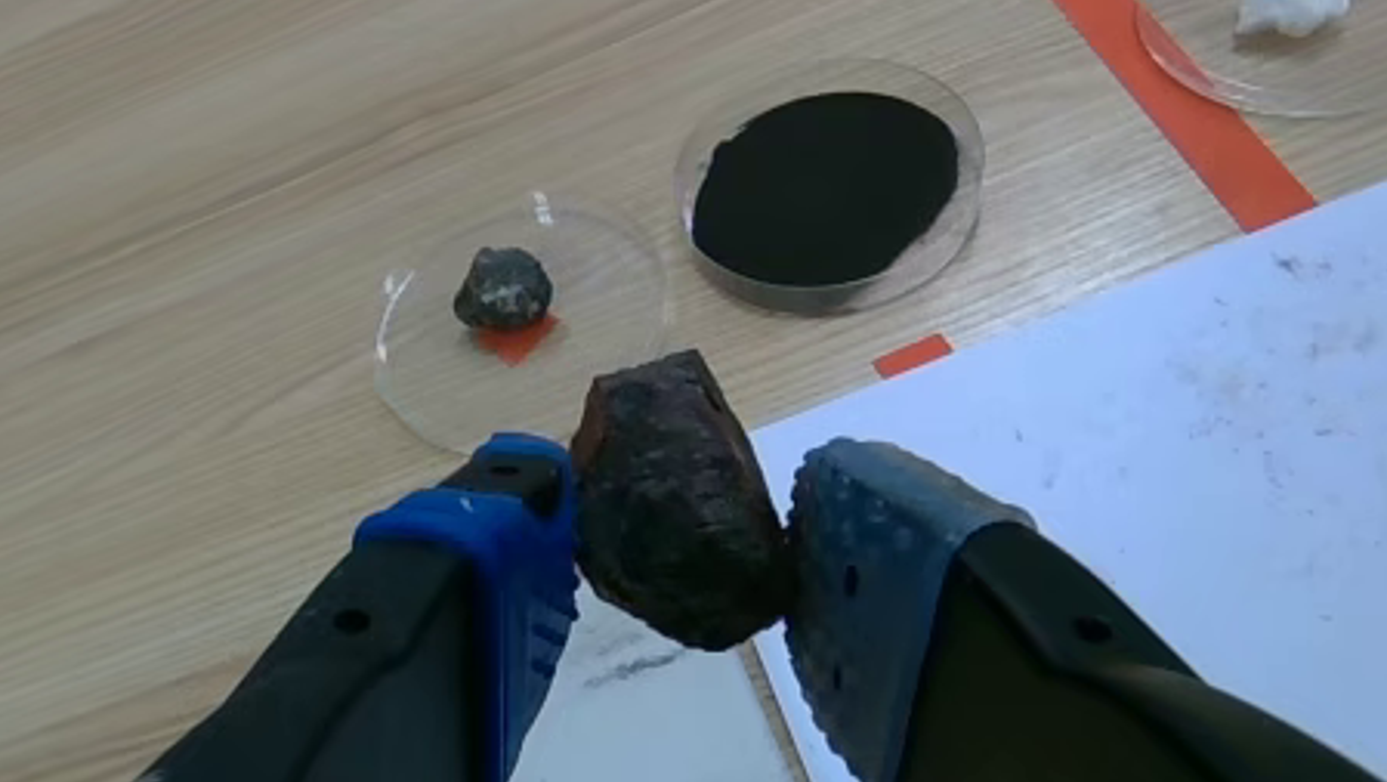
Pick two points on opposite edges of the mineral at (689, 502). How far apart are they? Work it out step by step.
Actual span ≈ 2.4 cm
Edges: (574, 547), (761, 474)
Span in pixels = √((761 − 574)² + (547 − 474)²) = 201 px
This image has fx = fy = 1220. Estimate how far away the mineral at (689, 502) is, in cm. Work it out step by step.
Distance = focal length × actual span / span in pixels = 1220 × 2.4 / 201 = 14.6 cm
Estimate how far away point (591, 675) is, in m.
0.290
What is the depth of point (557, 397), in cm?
34.6
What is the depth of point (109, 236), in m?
0.436
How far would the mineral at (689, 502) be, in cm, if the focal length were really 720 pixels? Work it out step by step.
Distance = focal length × actual span / span in pixels = 720 × 2.4 / 201 = 8.6 cm
